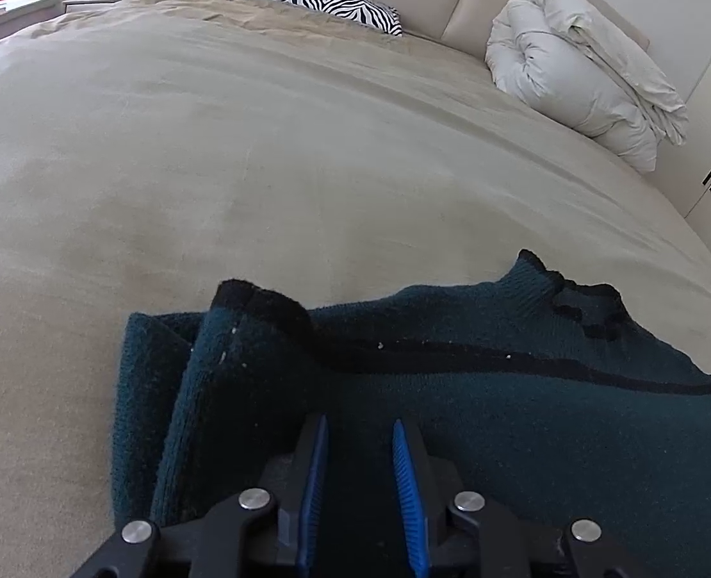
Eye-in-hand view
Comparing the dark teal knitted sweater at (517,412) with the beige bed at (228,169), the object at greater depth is the beige bed.
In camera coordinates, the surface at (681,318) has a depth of 35.2 centimeters.
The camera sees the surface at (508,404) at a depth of 14.7 centimeters.
